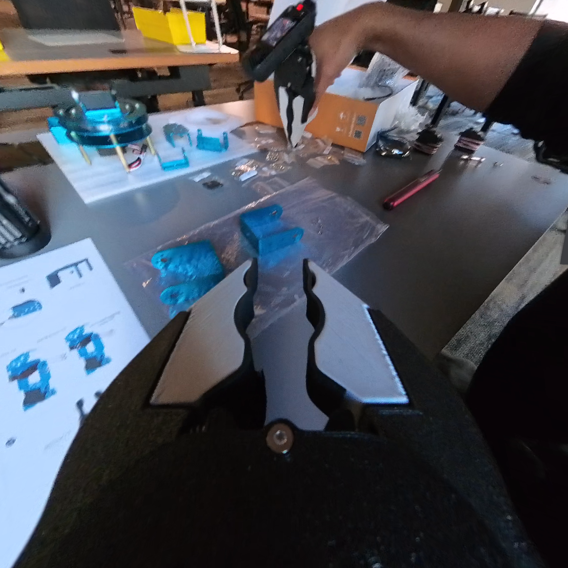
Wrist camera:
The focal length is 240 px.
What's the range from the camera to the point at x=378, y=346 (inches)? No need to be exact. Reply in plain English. Estimated at 3 inches.
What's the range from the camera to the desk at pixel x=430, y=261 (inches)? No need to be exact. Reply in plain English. Estimated at 12 inches.
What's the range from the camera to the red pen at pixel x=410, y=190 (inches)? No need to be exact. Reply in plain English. Estimated at 15 inches.
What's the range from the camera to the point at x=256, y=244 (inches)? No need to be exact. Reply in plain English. Estimated at 11 inches.
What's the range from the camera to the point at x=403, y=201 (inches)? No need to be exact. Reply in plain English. Estimated at 16 inches.
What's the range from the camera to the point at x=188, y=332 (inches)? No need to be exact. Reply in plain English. Estimated at 3 inches.
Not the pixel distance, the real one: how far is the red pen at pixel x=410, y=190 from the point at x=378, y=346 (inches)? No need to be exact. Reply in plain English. Around 16 inches.
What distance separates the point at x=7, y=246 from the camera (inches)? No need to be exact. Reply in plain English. 10 inches or so.
